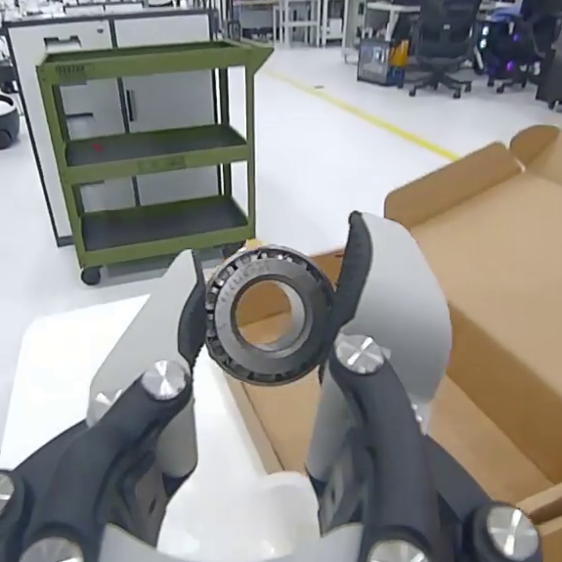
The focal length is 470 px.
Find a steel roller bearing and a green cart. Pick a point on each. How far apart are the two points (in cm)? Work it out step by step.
Steel roller bearing: pixel (285, 360), depth ~ 12.2 cm
Green cart: pixel (142, 231), depth ~ 169.5 cm
Difference in the image plane ~ 42.5 cm
Depth difference = 169.5 - 12.2 = 157.3 cm
Straight-line distance = sqrt(difference in the image plane**2 + depth difference**2) = sqrt(42.5**2 + 157.3**2) = 162.9 cm
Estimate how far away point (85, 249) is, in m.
1.582
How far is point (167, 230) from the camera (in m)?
1.688
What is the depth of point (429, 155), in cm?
255.1
